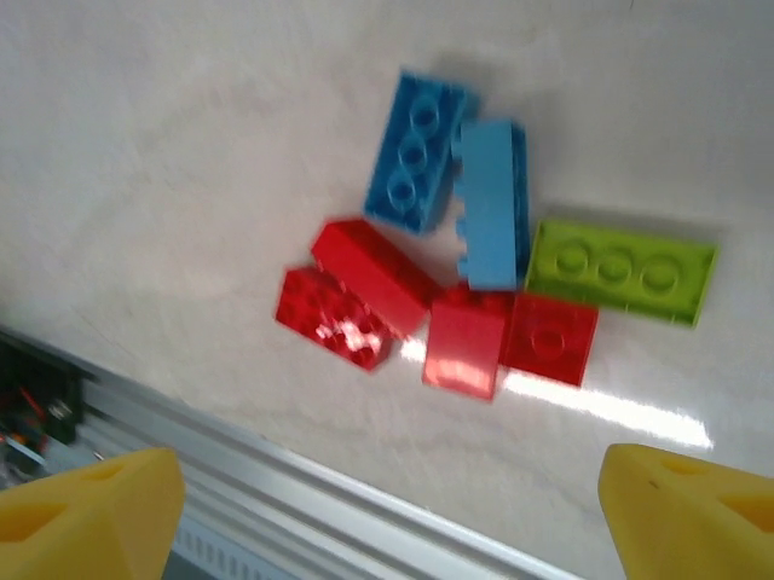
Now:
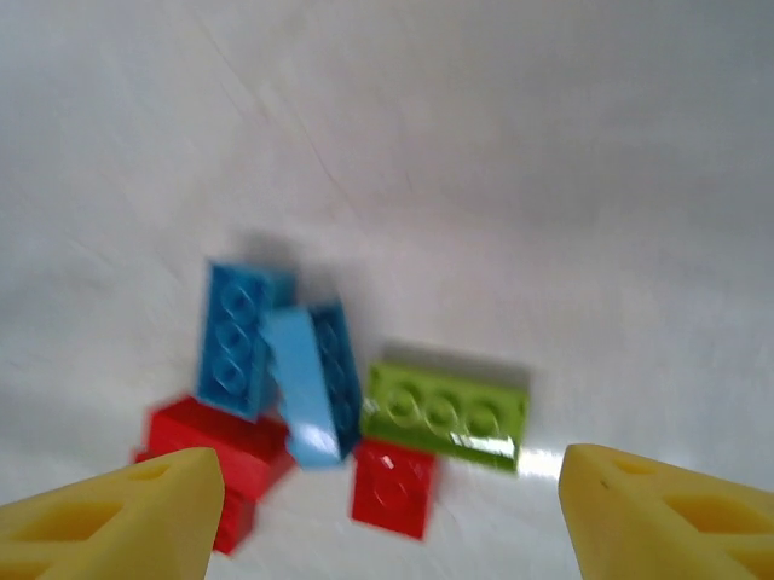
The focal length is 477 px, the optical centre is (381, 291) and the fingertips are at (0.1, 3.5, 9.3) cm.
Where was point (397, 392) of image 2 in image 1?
[566, 247]
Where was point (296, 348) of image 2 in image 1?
[488, 160]
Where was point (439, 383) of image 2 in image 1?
[614, 239]
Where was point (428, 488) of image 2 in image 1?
[591, 340]
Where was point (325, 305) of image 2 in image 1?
[519, 125]
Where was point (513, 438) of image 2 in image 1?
[694, 294]
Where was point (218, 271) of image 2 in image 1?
[406, 81]
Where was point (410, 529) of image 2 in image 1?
[566, 377]
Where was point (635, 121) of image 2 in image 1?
out of view
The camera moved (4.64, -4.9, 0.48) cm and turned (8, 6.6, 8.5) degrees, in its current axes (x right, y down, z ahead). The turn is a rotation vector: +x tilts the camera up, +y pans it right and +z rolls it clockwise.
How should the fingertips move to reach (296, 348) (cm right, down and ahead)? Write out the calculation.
Match in image 1: (488, 160)
Lens distortion: small
Without the rotation = (488, 160) rotated by (-8, -6.6, -8.5) degrees = (415, 221)
Disparity in y = 221 - 348 = -127 px
Pixels from centre = 221 - 291 = -70 px
Depth = (focal length × move down - pixels from centre × move ahead) / disparity = (477 × (-4.9) - (-70) × 0.48) / (-127) = (-2337.3 - (-33.6)) / (-127) = -2303.7 / (-127) = 18.1 cm
Right of the camera = (x - centre x) × depth / focal length = (296 - 381) × 18.1 / 477 = -3.2 cm
Down from the camera = (y - centre y) × depth / focal length = (348 - 291) × 18.1 / 477 = 2.2 cm
From the fingertips = (right, down, depth) - fingertips = (-3.2, 2.2, 18.1) - (0.1, 3.5, 9.3) = (-3.3, -1.3, 8.8) cm
Is that point where the fingertips would close? no
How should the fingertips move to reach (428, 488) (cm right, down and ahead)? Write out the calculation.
Match in image 1: (591, 340)
Lens distortion: small
Without the rotation = (591, 340) rotated by (-8, -6.6, -8.5) degrees = (541, 378)
Disparity in x = 541 - 428 = 113 px
Pixels from centre = 541 - 381 = 160 px
Depth = (focal length × move right - pixels from centre × move ahead) / disparity = (477 × 4.64 - 160 × 0.48) / 113 = (2213.28 - 76.8) / 113 = 2136.48 / 113 = 18.9 cm
Right of the camera = (x - centre x) × depth / focal length = (428 - 381) × 18.9 / 477 = 1.9 cm
Down from the camera = (y - centre y) × depth / focal length = (488 - 291) × 18.9 / 477 = 7.8 cm
From the fingertips = (right, down, depth) - fingertips = (1.9, 7.8, 18.9) - (0.1, 3.5, 9.3) = (1.8, 4.3, 9.6) cm
Is that point where the fingertips would close? no
